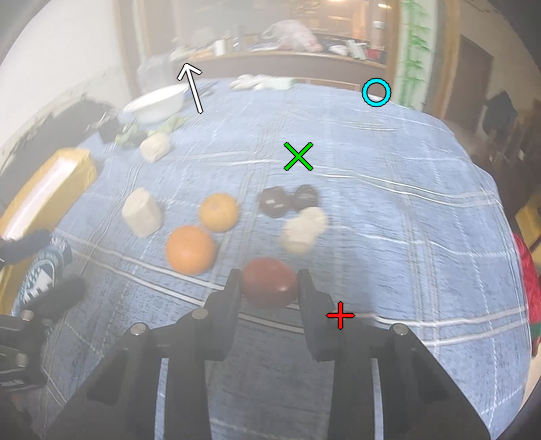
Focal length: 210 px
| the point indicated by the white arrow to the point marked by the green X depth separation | 0.487 meters |
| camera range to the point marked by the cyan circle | 0.633 meters |
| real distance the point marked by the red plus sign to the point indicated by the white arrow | 1.096 meters |
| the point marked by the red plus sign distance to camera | 0.077 meters |
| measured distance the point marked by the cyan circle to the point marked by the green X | 0.725 meters |
